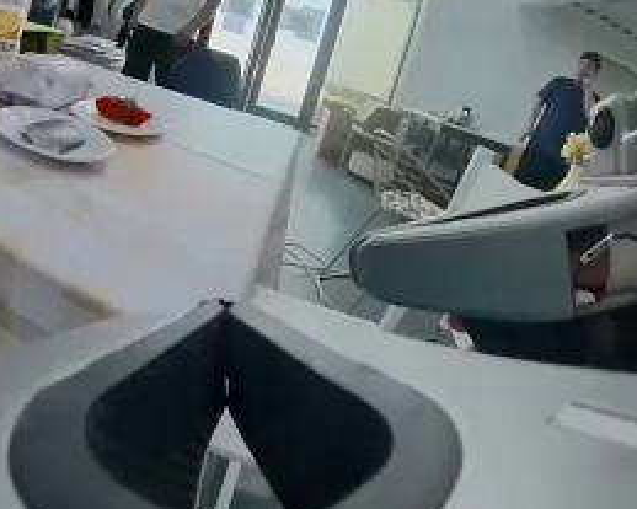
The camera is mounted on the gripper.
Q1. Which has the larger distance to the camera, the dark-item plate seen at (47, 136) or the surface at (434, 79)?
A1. the surface at (434, 79)

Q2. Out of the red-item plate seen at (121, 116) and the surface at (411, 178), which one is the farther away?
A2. the surface at (411, 178)

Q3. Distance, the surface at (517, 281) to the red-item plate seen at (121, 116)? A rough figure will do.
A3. about 2 feet

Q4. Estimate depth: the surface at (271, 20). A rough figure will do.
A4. about 13 feet

